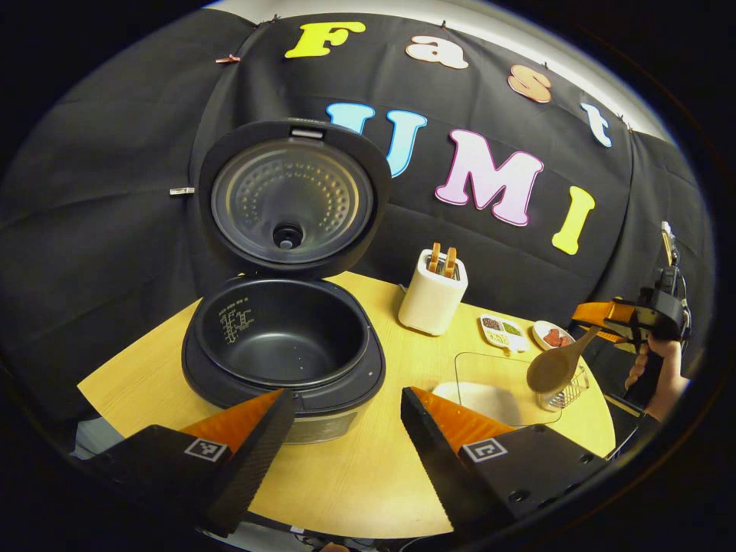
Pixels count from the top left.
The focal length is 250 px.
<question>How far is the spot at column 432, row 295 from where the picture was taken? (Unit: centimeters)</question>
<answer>~53.2 centimeters</answer>
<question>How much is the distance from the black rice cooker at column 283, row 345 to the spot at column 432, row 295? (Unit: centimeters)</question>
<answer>~33.4 centimeters</answer>
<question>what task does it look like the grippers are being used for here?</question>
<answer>some kind of cooking task</answer>
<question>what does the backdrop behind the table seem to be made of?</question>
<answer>It looks like black fabric held up with clips.</answer>
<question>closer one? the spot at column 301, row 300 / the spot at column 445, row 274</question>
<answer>The spot at column 301, row 300</answer>
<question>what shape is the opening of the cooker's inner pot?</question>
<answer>round</answer>
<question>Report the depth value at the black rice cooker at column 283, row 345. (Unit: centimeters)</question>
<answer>~36.8 centimeters</answer>
